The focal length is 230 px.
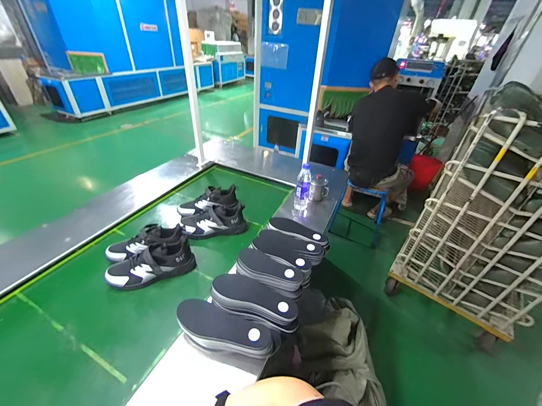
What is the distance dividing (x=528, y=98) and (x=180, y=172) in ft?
5.63

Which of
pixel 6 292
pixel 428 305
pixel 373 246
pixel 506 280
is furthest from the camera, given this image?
pixel 373 246

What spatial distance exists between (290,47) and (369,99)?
3.892ft

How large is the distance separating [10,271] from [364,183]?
5.827 feet

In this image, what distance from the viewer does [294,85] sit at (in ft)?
8.04

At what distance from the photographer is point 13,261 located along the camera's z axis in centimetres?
74.4

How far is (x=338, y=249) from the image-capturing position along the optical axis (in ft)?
6.24

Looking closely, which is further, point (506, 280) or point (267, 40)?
point (267, 40)

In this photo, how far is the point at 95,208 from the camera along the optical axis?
985 millimetres

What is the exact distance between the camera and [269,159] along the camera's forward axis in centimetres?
285.9

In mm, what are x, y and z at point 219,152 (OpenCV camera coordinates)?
(-337, -329, 1518)

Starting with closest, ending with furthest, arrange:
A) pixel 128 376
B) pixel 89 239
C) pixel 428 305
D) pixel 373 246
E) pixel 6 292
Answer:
pixel 128 376 < pixel 6 292 < pixel 89 239 < pixel 428 305 < pixel 373 246

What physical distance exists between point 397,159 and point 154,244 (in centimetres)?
150.9

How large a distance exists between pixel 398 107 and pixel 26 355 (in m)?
1.99

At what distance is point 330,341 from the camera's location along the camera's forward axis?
2.977 ft

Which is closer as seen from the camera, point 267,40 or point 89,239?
point 89,239

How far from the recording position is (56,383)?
1.796 ft

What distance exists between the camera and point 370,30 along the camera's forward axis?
197.8cm

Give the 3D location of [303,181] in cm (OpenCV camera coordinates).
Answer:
(13.8, -9.4, 100.1)

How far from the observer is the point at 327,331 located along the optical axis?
92.8cm

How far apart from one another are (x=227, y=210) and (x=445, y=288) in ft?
4.15

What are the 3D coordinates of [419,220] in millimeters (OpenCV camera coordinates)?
(881, 102, 1385)

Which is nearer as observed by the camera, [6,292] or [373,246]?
[6,292]
